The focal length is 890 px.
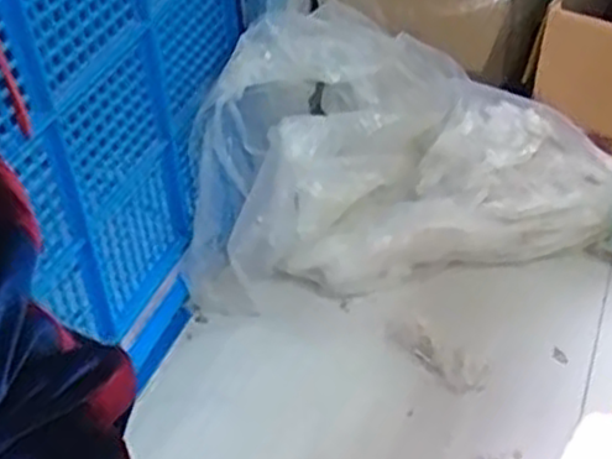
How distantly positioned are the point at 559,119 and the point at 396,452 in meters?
0.433

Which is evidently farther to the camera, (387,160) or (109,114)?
(387,160)

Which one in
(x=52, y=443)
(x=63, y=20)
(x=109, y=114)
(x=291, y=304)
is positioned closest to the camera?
(x=52, y=443)

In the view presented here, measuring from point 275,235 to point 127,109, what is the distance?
0.809ft

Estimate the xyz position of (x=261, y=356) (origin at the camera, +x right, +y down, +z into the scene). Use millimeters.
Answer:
(-54, 155, 1082)

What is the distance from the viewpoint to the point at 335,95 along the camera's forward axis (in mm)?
1106

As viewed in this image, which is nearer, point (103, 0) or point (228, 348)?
point (103, 0)

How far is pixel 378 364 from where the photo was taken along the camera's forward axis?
3.411 feet

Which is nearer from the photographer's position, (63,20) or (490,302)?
(63,20)

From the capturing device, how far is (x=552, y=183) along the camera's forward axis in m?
1.061

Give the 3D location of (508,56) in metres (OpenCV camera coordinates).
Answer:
(0.277, -0.236, 1.205)

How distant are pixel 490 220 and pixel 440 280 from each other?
0.112m

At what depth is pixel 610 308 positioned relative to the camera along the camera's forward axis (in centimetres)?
111.2

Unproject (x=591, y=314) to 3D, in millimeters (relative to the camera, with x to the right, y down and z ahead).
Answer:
(356, 106, 1076)

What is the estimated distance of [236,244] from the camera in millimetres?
1050

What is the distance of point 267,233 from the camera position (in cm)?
107.0

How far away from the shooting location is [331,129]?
101.7cm

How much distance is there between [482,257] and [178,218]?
1.219 ft

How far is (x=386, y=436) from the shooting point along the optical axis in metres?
0.998

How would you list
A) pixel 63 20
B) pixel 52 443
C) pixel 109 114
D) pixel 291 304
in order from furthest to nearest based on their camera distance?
1. pixel 291 304
2. pixel 109 114
3. pixel 63 20
4. pixel 52 443

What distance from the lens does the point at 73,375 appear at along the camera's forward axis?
1.212 feet

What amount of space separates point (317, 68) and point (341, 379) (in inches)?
14.26

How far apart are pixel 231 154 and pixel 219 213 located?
0.077 meters
